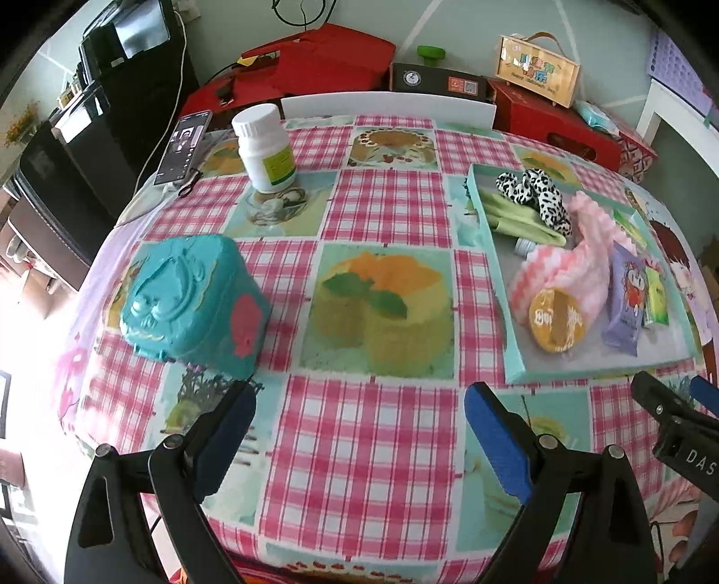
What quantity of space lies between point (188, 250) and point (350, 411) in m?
0.150

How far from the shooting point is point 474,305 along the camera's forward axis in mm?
206

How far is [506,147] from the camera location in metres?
0.324

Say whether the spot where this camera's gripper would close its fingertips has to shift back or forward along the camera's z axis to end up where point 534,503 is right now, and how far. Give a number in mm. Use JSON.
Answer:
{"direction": "back", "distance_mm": 87}

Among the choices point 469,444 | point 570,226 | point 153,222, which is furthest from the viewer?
point 153,222

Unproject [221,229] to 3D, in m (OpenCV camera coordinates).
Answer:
(-0.154, -0.089, 0.274)

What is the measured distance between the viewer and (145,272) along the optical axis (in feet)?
0.461

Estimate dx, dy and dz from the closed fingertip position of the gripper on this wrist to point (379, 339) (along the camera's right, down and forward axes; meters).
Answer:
(0.015, -0.012, 0.070)

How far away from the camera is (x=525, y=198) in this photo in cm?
20.1

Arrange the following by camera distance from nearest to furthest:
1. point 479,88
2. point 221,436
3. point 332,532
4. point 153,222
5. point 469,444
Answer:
1. point 221,436
2. point 332,532
3. point 469,444
4. point 153,222
5. point 479,88

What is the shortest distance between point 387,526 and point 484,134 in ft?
1.638

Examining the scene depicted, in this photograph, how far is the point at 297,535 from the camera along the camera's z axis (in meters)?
0.131

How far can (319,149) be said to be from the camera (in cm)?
33.4

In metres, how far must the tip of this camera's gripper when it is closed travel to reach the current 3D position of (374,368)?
0.062

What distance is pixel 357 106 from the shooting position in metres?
0.404

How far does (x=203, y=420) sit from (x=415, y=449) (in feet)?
0.439

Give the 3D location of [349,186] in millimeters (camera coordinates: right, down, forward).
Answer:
(-10, -138, 290)

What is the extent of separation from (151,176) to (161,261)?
39.3 centimetres

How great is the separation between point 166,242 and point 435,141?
0.356 metres

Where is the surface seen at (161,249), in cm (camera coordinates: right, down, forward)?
(-13.4, -4.1, 15.0)

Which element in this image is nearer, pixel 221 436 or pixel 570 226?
pixel 221 436

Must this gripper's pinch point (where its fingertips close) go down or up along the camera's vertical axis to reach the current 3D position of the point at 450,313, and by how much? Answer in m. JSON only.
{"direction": "up", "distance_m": 0.031}

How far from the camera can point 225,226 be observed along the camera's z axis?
0.904 ft

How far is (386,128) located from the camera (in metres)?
0.349

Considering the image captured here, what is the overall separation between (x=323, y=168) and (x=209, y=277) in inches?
9.50

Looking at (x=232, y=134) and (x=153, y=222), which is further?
(x=232, y=134)

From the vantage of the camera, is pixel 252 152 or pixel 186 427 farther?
pixel 252 152
